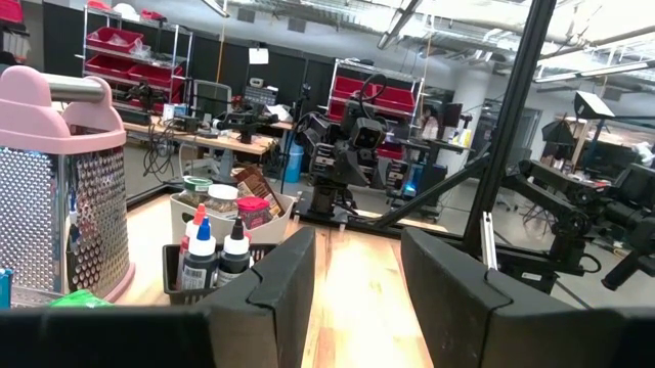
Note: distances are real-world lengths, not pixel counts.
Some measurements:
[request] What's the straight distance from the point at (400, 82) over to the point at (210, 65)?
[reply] Looks like 2.69 m.
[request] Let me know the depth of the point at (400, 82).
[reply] Maybe 4.64 m.
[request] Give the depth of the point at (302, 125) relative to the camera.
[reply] 0.91 m from the camera.
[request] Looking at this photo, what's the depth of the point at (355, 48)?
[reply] Looks like 4.81 m.
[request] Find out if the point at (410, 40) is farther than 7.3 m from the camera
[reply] No
